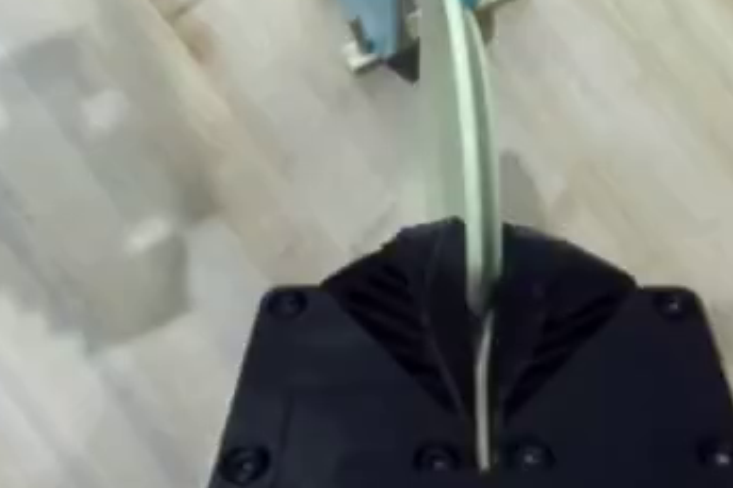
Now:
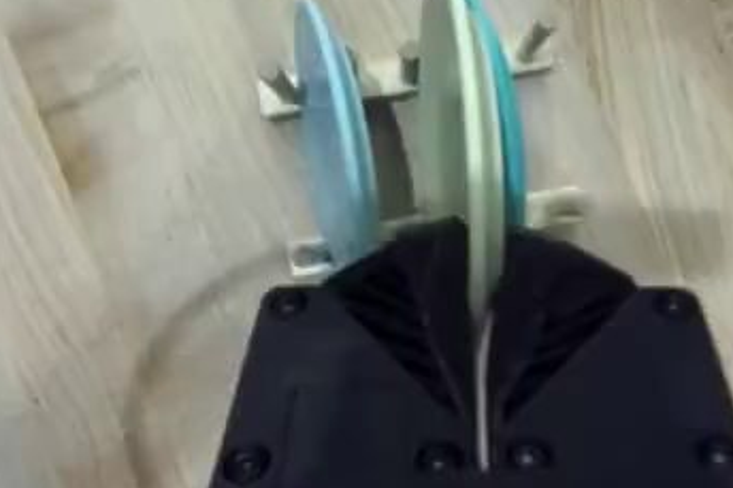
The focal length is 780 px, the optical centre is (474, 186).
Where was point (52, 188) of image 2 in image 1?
[187, 65]
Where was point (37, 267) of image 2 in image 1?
[191, 116]
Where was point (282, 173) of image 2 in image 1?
[330, 15]
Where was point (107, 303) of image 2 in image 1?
[242, 127]
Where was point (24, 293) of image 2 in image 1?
[187, 134]
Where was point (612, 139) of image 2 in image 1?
out of view
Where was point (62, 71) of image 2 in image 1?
out of view
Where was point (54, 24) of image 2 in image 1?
out of view
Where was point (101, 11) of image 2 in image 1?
out of view
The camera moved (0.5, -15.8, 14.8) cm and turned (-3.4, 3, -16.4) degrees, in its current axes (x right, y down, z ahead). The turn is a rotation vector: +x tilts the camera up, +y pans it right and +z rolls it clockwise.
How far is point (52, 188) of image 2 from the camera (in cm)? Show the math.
Match in image 1: (187, 65)
Lens distortion: small
Corrected for the turn = (187, 65) rotated by (3.4, -3, 16.4) degrees = (190, -70)
Parallax in y = -70 - 188 = -258 px
Pixels from centre = -70 - 186 = -256 px
Depth = (focal length × move down - pixels from centre × move ahead) / parallax = (780 × (-15.8) - (-256) × 14.8) / (-258) = (-12324 - (-3788.8)) / (-258) = -8535.2 / (-258) = 33.1 cm
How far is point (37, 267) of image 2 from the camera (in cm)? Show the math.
Match in image 1: (191, 116)
Lens distortion: small
Corrected for the turn = (191, 116) rotated by (3.4, -3, 16.4) degrees = (180, -18)
Parallax in y = -18 - 267 = -285 px
Pixels from centre = -18 - 186 = -204 px
Depth = (focal length × move down - pixels from centre × move ahead) / parallax = (780 × (-15.8) - (-204) × 14.8) / (-285) = (-12324 - (-3019.2)) / (-285) = -9304.8 / (-285) = 32.6 cm
